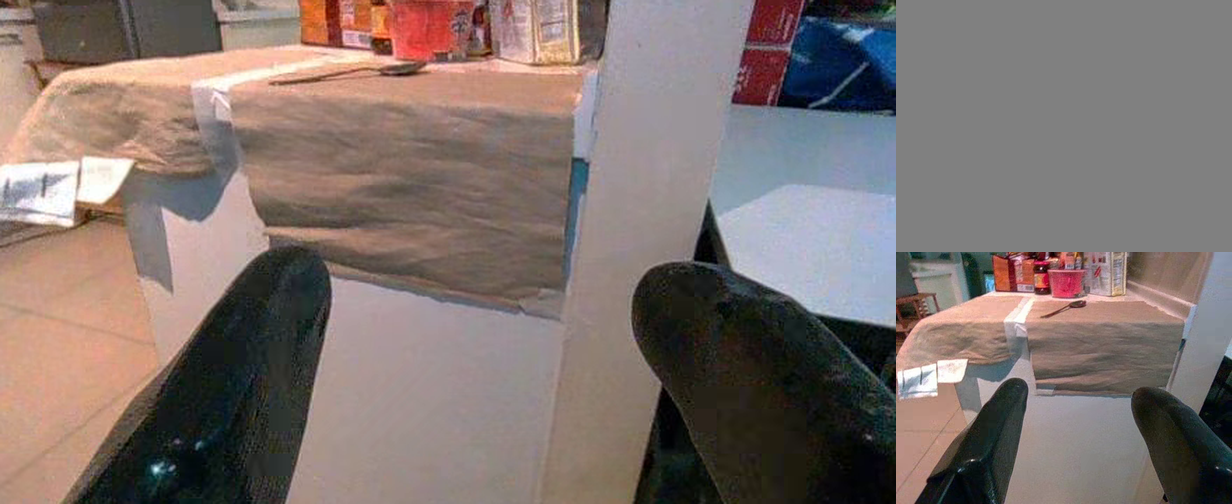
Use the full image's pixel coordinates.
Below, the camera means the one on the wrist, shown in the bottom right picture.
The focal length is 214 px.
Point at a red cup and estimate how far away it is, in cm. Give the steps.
Position in the image: (1066, 282)
Opposite edges: (1049, 283), (1082, 283)
Size in pixels = 1082 - 1049 = 33 px
True size ≈ 10.6 cm
Distance from the camera = focal length × true size / size in pixels = 214 × 10.6 / 33 = 68.7 cm
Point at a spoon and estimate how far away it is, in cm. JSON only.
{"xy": [1065, 306], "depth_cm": 56.2}
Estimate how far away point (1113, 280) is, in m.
0.708
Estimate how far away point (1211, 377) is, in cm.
49.9
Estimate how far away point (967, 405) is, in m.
0.580
